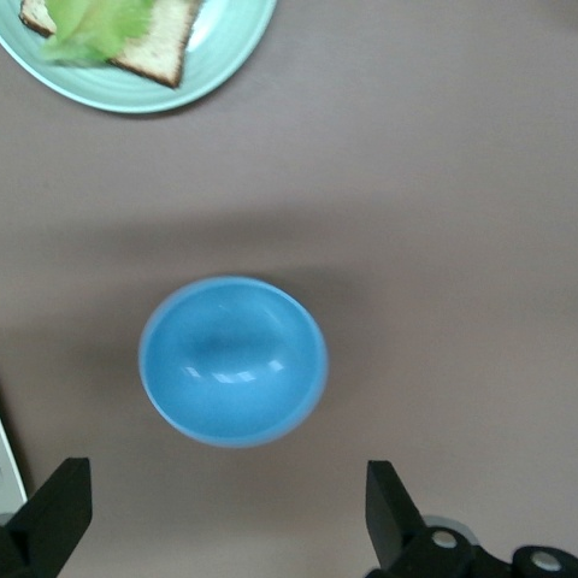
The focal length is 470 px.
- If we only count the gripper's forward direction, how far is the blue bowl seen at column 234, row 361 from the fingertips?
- 22 centimetres more.
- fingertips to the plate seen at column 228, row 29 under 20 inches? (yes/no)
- yes
